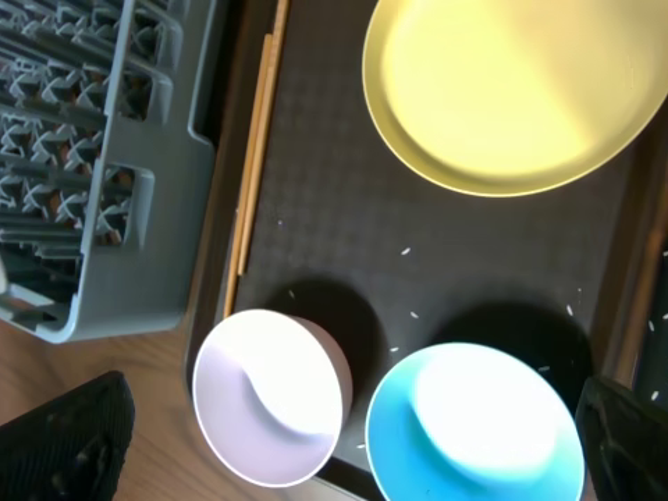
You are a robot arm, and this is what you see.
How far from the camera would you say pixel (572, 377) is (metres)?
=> About 0.269 metres.
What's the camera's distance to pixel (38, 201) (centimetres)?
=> About 45.3 centimetres.
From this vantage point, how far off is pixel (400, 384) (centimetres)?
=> About 28.5 centimetres.
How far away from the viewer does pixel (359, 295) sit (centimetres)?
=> About 32.9 centimetres.
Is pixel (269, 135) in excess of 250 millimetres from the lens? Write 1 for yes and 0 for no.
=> 1
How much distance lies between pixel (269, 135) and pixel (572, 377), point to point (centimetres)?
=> About 27.7 centimetres.
